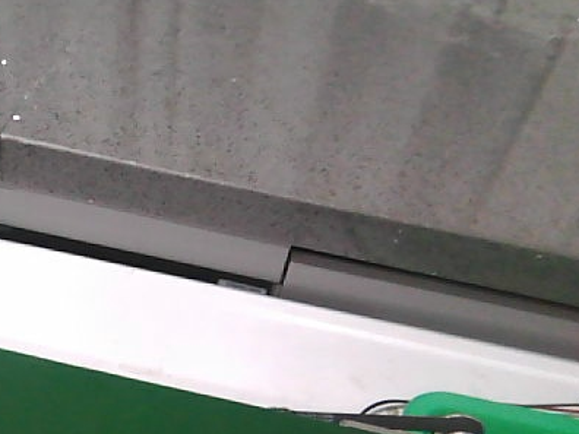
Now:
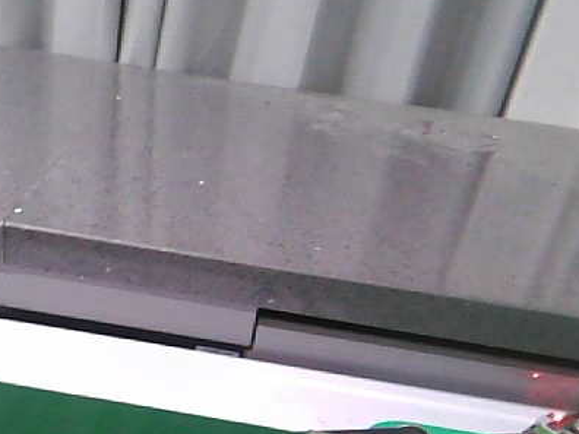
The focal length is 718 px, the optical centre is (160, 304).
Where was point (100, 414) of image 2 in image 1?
[104, 395]
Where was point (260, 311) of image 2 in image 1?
[295, 249]
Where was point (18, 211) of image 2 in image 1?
[16, 118]
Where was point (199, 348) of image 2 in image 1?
[222, 283]
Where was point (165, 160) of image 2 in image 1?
[194, 46]
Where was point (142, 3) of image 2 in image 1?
out of view
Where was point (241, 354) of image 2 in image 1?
[269, 291]
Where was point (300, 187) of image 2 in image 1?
[350, 88]
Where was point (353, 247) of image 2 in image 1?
[409, 175]
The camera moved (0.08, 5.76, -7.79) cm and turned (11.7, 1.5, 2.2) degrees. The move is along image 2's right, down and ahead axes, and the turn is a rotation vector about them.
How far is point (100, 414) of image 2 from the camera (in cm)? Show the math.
Match in image 1: (104, 395)
Lens distortion: small
With the camera's turn undone = (104, 395) rotated by (-11.7, -1.5, -2.2) degrees = (88, 553)
Disparity in y = 553 - 414 = 139 px
Pixels from centre = 553 - 304 = 249 px
Depth = (focal length * move down - pixels from centre * move ahead) / disparity = (718 * 5.76 - 249 * (-7.79)) / 139 = (4135.68 - (-1939.71)) / 139 = 6075.39 / 139 = 43.7 cm
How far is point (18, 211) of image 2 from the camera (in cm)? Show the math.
Match in image 1: (16, 118)
Lens distortion: small
With the camera's turn undone = (16, 118) rotated by (-11.7, -1.5, -2.2) degrees = (-3, 274)
Disparity in y = 274 - 211 = 63 px
Pixels from centre = 274 - 304 = -30 px
Depth = (focal length * move down - pixels from centre * move ahead) / disparity = (718 * 5.76 - (-30) * (-7.79)) / 63 = (4135.68 - 233.7) / 63 = 3901.98 / 63 = 61.9 cm
